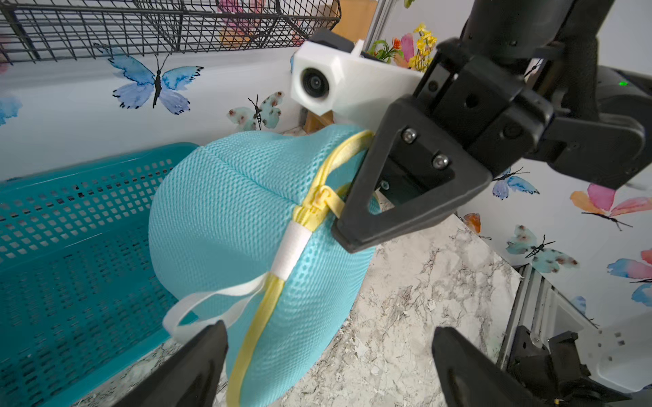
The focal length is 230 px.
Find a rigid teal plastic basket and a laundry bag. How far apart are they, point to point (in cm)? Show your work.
Rigid teal plastic basket: pixel (85, 300), depth ≈ 31.6 cm
Laundry bag: pixel (288, 263), depth ≈ 9.4 cm
Difference in the image plane ≈ 33.7 cm
Depth difference = 31.6 - 9.4 = 22.2 cm
Straight-line distance = √(difference in the image plane² + depth difference²) = √(33.7² + 22.2²) = 40.4 cm
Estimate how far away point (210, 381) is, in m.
0.084
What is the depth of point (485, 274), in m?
0.577
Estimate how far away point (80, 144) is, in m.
0.363
